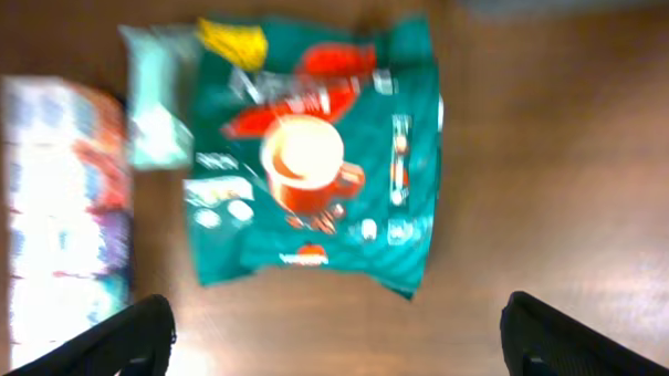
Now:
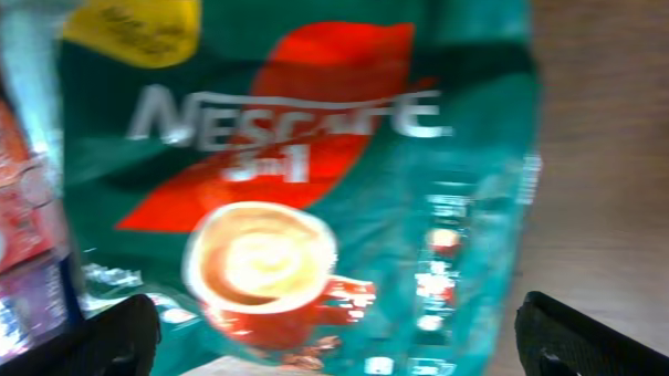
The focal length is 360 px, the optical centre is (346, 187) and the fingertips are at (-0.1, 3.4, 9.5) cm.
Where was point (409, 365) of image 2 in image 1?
[386, 229]
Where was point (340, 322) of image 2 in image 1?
[345, 195]
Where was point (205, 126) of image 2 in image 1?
[271, 88]
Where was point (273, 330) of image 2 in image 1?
[309, 200]
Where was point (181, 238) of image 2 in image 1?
[257, 140]
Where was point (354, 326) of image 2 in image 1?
[353, 200]
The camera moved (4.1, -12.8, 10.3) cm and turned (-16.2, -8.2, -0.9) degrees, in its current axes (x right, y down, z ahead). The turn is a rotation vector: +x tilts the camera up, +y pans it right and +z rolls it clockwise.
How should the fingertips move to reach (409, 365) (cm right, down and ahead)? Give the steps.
Match in image 1: (386, 229)
Lens distortion: small
Without the rotation = (386, 229) rotated by (16.2, 8.2, 0.9) degrees = (440, 127)
Shift in y = 127 - 365 = -238 px
Pixels from centre = 127 - 187 = -60 px
Depth = (focal length × move down - pixels from centre × move ahead) / shift = (360 × (-12.8) - (-60) × 10.3) / (-238) = (-4608 - (-618)) / (-238) = -3990 / (-238) = 16.8 cm
Right of the camera = (x - centre x) × depth / focal length = (409 - 346) × 16.8 / 360 = 2.9 cm
Down from the camera = (y - centre y) × depth / focal length = (365 - 187) × 16.8 / 360 = 8.3 cm
From the fingertips = (right, down, depth) - fingertips = (2.9, 8.3, 16.8) - (-0.1, 3.4, 9.5) = (3.0, 4.9, 7.3) cm
If I closed now, would that point be between the fingertips? no
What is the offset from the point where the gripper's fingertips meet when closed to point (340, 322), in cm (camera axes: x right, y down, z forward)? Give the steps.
Match in image 1: (345, 195)
Lens distortion: small
Without the rotation = (345, 195) rotated by (16.2, 8.2, 0.9) degrees = (399, 91)
Shift in y = 91 - 322 = -231 px
Pixels from centre = 91 - 187 = -96 px
Depth = (focal length × move down - pixels from centre × move ahead) / shift = (360 × (-12.8) - (-96) × 10.3) / (-231) = (-4608 - (-988.8)) / (-231) = -3619.2 / (-231) = 15.7 cm
Right of the camera = (x - centre x) × depth / focal length = (340 - 346) × 15.7 / 360 = -0.3 cm
Down from the camera = (y - centre y) × depth / focal length = (322 - 187) × 15.7 / 360 = 5.9 cm
From the fingertips = (right, down, depth) - fingertips = (-0.3, 5.9, 15.7) - (-0.1, 3.4, 9.5) = (-0.2, 2.5, 6.2) cm
If I closed now, would that point be between the fingertips? no
